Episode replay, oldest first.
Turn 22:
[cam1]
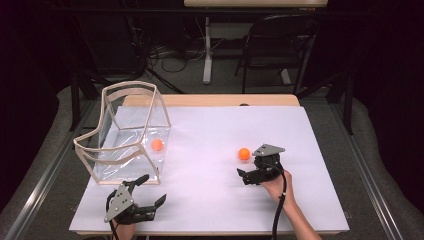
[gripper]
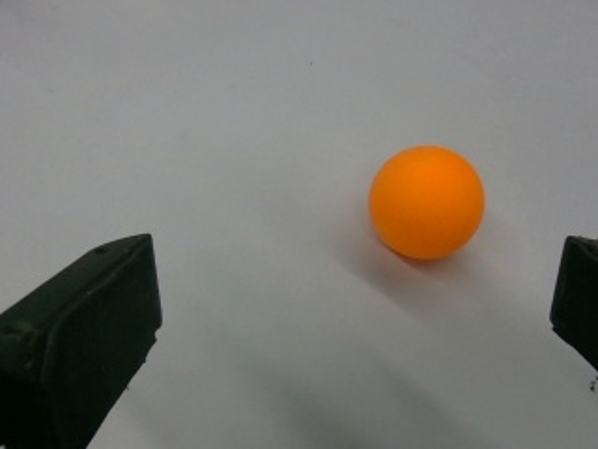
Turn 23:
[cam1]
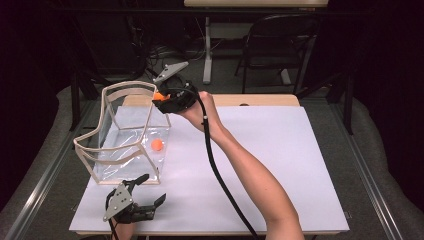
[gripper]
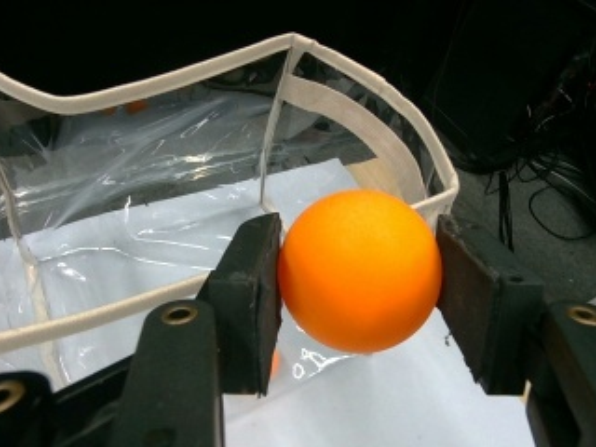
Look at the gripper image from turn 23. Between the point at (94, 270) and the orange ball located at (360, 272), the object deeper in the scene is the point at (94, 270).
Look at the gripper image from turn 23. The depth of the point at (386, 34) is 116 centimeters.
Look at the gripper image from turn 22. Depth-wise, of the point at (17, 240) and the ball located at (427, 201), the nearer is the ball located at (427, 201).
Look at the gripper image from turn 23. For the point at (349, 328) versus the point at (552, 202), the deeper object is the point at (552, 202).
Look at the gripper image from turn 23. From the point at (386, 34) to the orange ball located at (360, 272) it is 124 centimeters.
